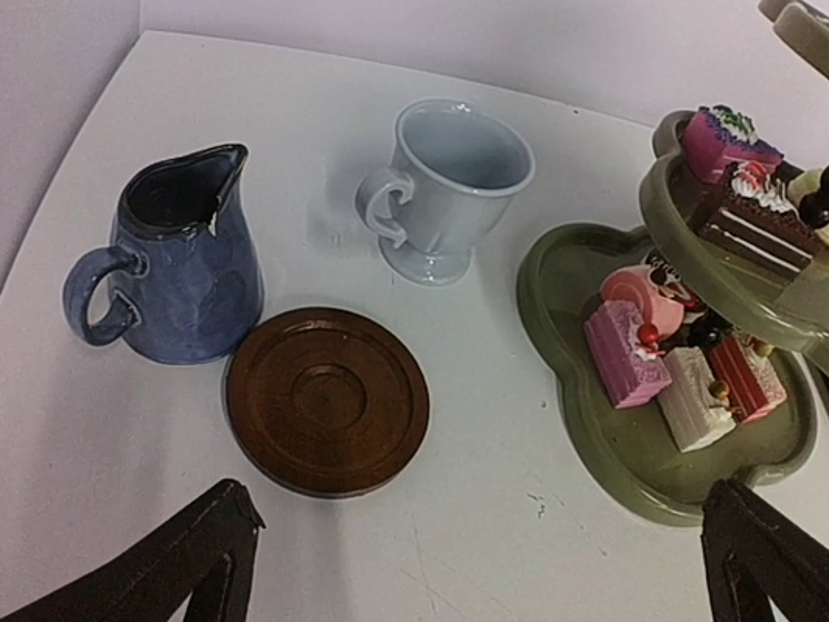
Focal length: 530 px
### Starting at the pale mug at <454, 148> and applying the offset to the dark blue mug at <178, 265> twice, on which side of the dark blue mug at <178, 265> do you land, left or right?
left

### Which side edge of the image is the dark blue mug at <178, 265> not nearer to than the pale mug at <454, 148>, right or left?
right

### If both were identical tools, which would look smaller to this wrist camera, the dark blue mug at <178, 265> or the pale mug at <454, 148>?
the pale mug

### Is it true that the dark blue mug at <178, 265> is closer to the camera than the pale mug at <454, 148>?
yes

